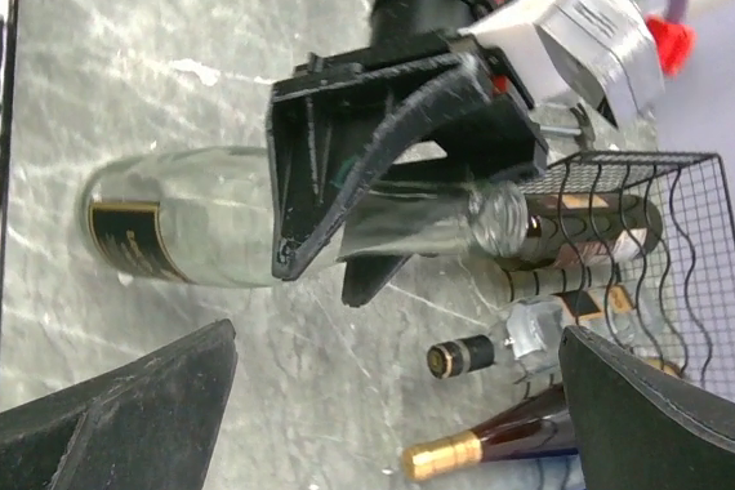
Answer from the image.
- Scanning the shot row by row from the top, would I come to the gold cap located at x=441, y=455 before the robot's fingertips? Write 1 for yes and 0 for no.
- 0.
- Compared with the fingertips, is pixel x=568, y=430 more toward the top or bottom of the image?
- Pixel x=568, y=430 is nearer the bottom of the image than the fingertips.
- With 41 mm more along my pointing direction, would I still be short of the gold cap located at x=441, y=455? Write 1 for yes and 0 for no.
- 1
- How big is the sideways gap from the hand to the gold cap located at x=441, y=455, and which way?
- I'd say 2.6 cm right.
